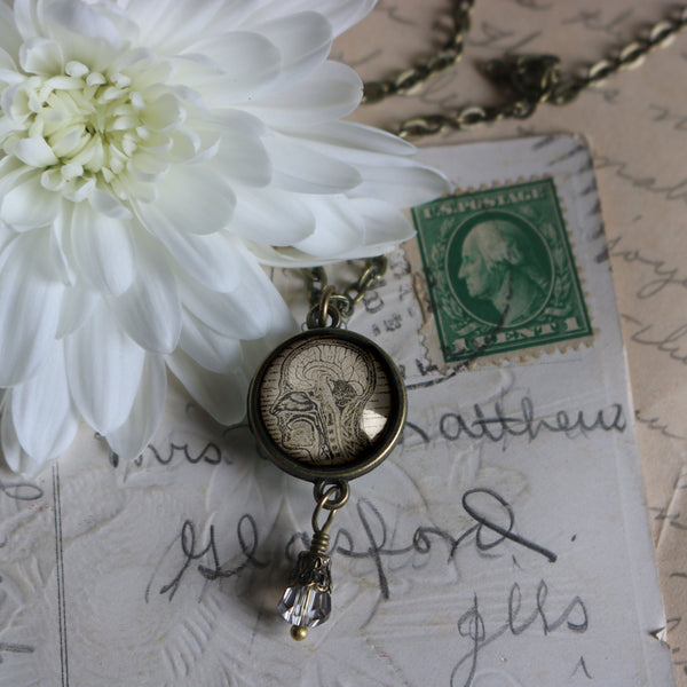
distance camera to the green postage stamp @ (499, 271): 16.1 centimeters
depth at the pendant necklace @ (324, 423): 14.2 centimeters
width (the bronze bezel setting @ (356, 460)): 2.0 centimeters
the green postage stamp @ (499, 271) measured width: 2.3 centimeters
